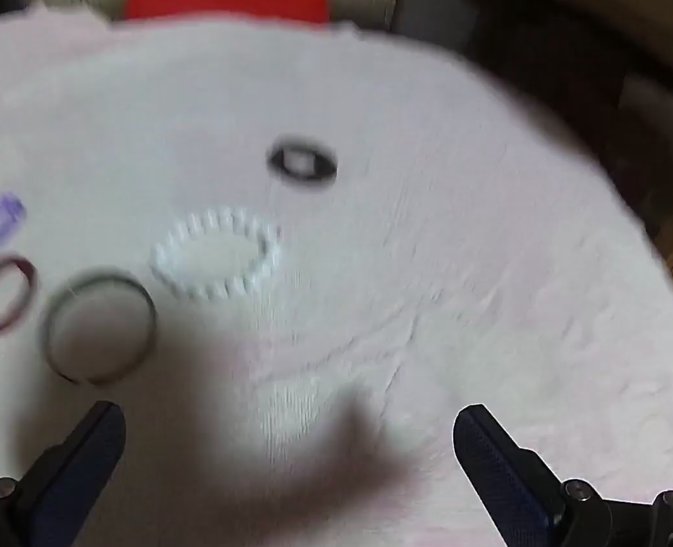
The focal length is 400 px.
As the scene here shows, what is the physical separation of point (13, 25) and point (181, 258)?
1.972 feet

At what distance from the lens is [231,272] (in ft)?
0.67

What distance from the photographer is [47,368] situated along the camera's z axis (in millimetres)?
148

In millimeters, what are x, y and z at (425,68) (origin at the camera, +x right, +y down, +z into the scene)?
(130, -282, 487)

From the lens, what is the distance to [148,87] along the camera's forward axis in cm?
33.7

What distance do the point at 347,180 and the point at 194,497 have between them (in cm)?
21.9

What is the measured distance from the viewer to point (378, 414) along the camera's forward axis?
168mm

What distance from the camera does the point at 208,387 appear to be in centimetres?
16.1

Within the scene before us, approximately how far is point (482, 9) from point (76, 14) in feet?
3.05

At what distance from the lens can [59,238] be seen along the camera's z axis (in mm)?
198

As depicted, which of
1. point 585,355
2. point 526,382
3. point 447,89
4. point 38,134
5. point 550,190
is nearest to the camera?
point 526,382

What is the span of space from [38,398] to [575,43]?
3.269 ft

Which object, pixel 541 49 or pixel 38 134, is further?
pixel 541 49

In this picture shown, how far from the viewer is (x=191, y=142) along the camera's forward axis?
27.5 cm

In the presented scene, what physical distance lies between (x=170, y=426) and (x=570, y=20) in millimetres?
983

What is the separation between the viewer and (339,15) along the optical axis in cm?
82.2

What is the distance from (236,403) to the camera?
15.9 cm

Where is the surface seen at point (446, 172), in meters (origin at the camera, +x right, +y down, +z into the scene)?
(0.092, -0.083, 0.310)

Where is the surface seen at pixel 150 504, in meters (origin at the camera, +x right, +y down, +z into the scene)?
(-0.071, 0.091, 0.123)

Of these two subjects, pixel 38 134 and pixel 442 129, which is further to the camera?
pixel 442 129

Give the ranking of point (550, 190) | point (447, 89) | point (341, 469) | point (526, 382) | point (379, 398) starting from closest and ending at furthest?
point (341, 469) < point (379, 398) < point (526, 382) < point (550, 190) < point (447, 89)

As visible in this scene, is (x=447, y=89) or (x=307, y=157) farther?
(x=447, y=89)

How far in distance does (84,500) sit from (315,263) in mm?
170
